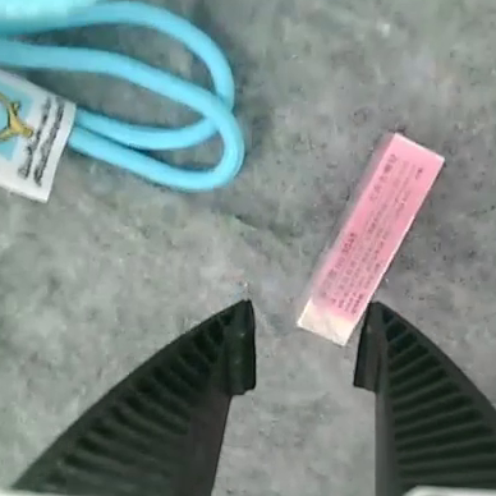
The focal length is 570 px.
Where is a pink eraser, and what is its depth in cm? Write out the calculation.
Pixel: (373, 237)
Edges: (319, 334), (416, 143)
Span in the image = √((416 − 319)² + (334 − 143)²) = 214 px
True span ≈ 5.9 cm
Depth = focal length × true span / span in the image = 570 × 5.9 / 214 = 15.7 cm
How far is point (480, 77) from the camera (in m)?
0.160
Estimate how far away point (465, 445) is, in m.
0.089
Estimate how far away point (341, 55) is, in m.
0.159
